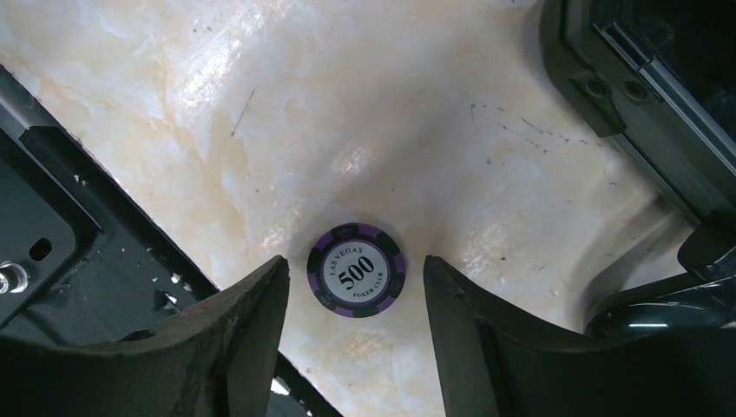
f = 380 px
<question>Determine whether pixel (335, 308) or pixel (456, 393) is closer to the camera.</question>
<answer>Pixel (456, 393).</answer>
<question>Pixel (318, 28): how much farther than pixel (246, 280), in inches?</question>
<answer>0.9 inches.</answer>
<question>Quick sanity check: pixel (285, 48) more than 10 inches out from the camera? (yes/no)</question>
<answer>No.</answer>
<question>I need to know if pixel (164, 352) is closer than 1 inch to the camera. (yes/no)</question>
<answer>No.</answer>
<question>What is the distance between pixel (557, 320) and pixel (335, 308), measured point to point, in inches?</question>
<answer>3.6 inches.</answer>
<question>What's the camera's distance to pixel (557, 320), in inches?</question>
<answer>6.0 inches.</answer>
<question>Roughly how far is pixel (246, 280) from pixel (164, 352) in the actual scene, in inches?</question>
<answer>2.3 inches.</answer>
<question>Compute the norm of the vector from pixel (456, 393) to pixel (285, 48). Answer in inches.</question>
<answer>5.1 inches.</answer>
